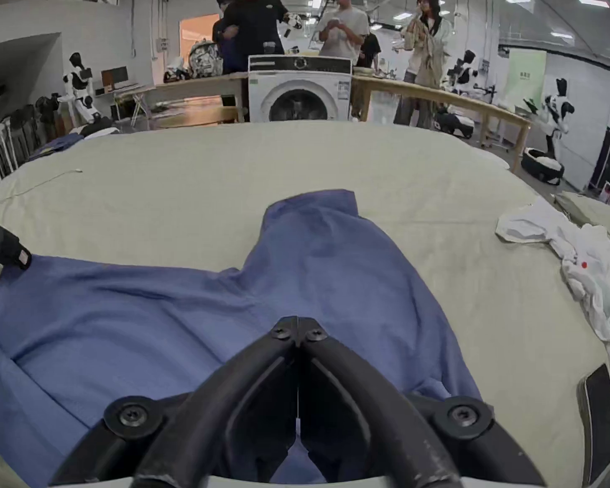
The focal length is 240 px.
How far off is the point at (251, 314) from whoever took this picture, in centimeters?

22 cm

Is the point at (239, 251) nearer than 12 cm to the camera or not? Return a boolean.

false

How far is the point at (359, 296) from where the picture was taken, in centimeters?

23 cm

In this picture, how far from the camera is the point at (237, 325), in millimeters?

209 mm

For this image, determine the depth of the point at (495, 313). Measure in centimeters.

21 cm

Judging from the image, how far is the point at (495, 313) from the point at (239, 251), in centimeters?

31 cm

